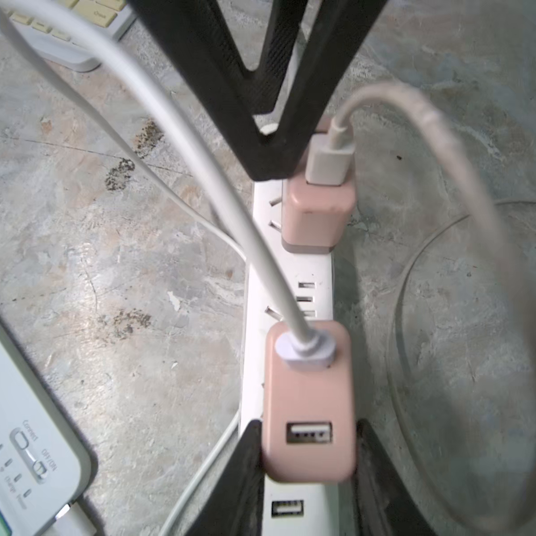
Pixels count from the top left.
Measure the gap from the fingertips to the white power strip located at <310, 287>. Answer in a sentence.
Measured from the fingertips, the white power strip located at <310, 287> is 5.4 cm away.
